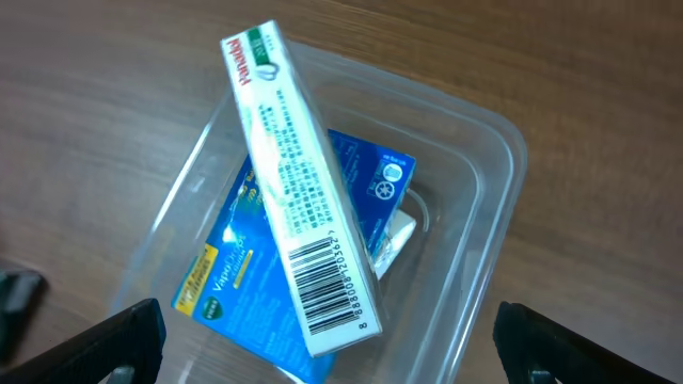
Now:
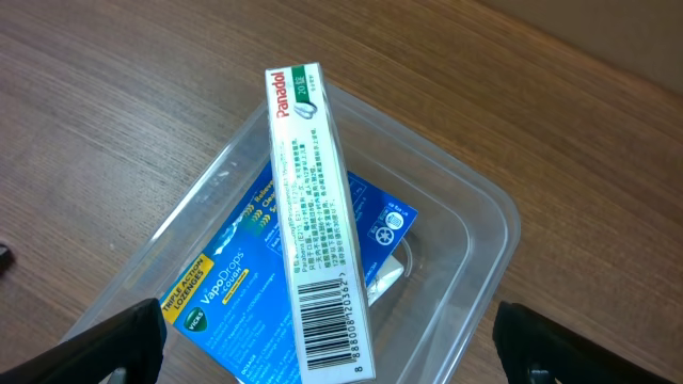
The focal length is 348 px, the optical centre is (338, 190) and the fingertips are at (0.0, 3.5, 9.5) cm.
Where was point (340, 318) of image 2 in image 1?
[336, 277]
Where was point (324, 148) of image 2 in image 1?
[293, 107]
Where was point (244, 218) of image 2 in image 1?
[240, 200]
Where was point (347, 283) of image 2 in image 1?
[337, 240]
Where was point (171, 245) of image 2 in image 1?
[175, 240]
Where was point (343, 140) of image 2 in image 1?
[324, 100]
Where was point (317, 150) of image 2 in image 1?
[285, 110]
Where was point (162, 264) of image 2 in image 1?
[171, 259]
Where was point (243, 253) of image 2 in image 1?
[245, 235]
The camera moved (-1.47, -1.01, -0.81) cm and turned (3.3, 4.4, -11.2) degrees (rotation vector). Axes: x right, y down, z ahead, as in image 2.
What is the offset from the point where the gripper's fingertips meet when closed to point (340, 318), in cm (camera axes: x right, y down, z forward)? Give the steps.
Same point in image 1: (336, 277)
Lens distortion: small
With the camera's turn undone = (336, 277) rotated by (-3.3, -4.4, 11.2) degrees = (290, 294)
Disparity in x = 290 - 340 = -50 px
Pixels from centre = 290 - 338 = -48 px
Depth = (focal length * move right - pixels from centre * move ahead) / disparity = (348 * (-1.47) - (-48) * (-0.81)) / (-50) = (-511.56 - 38.88) / (-50) = -550.44 / (-50) = 11.0 cm
Right of the camera = (x - centre x) * depth / focal length = (340 - 338) * 11.0 / 348 = 0.1 cm
Down from the camera = (y - centre y) * depth / focal length = (318 - 190) * 11.0 / 348 = 4.0 cm
From the fingertips = (right, down, depth) - fingertips = (0.1, 4.0, 11.0) - (0.0, 3.5, 9.5) = (0.1, 0.5, 1.5) cm
Between the fingers? maybe
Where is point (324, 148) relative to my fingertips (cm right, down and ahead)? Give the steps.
Same point in image 1: (293, 107)
Lens distortion: small
With the camera's turn undone = (293, 107) rotated by (-3.3, -4.4, 11.2) degrees = (282, 117)
Disparity in x = 282 - 324 = -42 px
Pixels from centre = 282 - 338 = -56 px
Depth = (focal length * move right - pixels from centre * move ahead) / disparity = (348 * (-1.47) - (-56) * (-0.81)) / (-42) = (-511.56 - 45.36) / (-42) = -556.92 / (-42) = 13.3 cm
Right of the camera = (x - centre x) * depth / focal length = (324 - 338) * 13.3 / 348 = -0.5 cm
Down from the camera = (y - centre y) * depth / focal length = (148 - 190) * 13.3 / 348 = -1.6 cm
From the fingertips = (right, down, depth) - fingertips = (-0.5, -1.6, 13.3) - (0.0, 3.5, 9.5) = (-0.5, -5.1, 3.8) cm
Between the fingers? no
